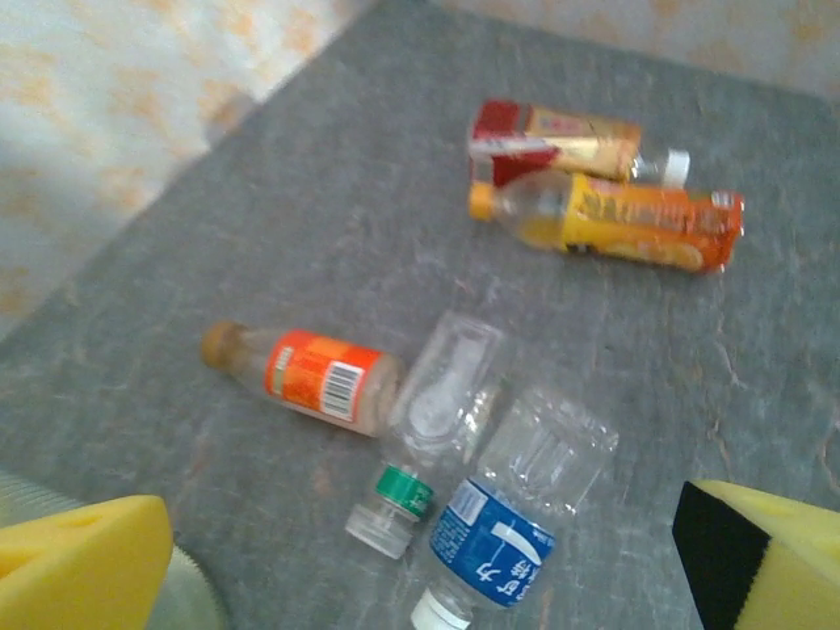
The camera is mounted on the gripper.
Query: Before I do anything, I need to know how wide the orange-label bottle located at <316, 373> is. (Unit: inches) Round it. Digits only.
Result: 2
Query: What's the depth to the orange-label bottle located at <316, 373>? (Unit: inches) Round it. Digits only.
Result: 14
Query: Is the breadth of the blue label located at <486, 541> smaller than 6 inches? Reply YES or NO.
Result: YES.
